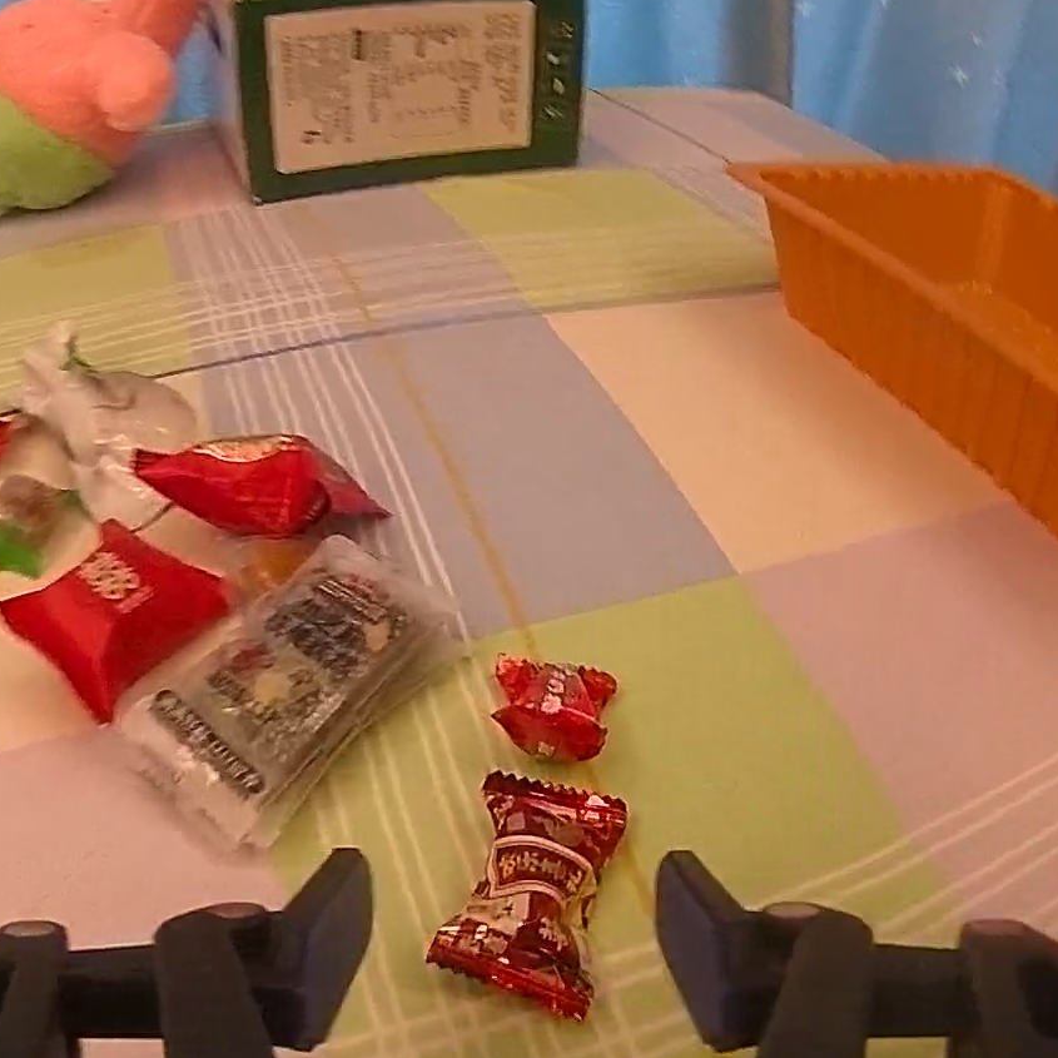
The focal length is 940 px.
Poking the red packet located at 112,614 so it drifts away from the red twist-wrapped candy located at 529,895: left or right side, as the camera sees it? Right
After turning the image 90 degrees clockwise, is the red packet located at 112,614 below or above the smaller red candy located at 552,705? Above
